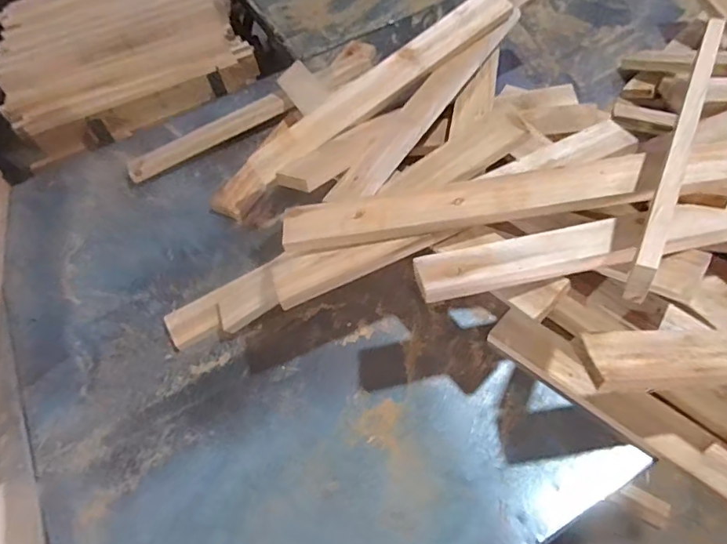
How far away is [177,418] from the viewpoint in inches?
29.34

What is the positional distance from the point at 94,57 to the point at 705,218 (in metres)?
1.312

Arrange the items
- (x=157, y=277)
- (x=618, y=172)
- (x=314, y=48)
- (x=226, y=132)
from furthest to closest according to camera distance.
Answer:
(x=314, y=48) → (x=226, y=132) → (x=157, y=277) → (x=618, y=172)

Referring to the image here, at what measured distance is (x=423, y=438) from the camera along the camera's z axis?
2.194ft

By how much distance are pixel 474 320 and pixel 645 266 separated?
0.327 m

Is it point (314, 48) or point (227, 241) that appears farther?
point (314, 48)

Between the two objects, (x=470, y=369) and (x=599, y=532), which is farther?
(x=599, y=532)

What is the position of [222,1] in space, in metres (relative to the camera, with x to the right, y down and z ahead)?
(-0.348, -0.681, 1.319)

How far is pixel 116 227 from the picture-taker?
0.943 metres

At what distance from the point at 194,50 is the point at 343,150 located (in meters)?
0.683

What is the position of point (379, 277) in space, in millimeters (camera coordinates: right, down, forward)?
(30, 9, 807)

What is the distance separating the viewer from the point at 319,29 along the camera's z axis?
1214 millimetres

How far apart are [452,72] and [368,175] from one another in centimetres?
25.3

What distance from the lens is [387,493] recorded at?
63.7 cm

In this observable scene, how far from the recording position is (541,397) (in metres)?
0.679

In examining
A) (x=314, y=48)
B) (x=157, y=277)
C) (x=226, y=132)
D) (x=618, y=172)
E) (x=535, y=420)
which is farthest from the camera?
(x=314, y=48)

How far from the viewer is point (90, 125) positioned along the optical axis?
46.18 inches

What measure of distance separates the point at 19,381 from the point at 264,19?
94.2 centimetres

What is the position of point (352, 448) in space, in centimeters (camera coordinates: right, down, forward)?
(-1.1, 23.4, 67.6)

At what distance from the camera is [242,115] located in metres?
1.035

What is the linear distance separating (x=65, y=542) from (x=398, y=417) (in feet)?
1.473

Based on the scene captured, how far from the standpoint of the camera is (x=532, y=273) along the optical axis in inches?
21.04

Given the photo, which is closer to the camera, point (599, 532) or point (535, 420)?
point (535, 420)
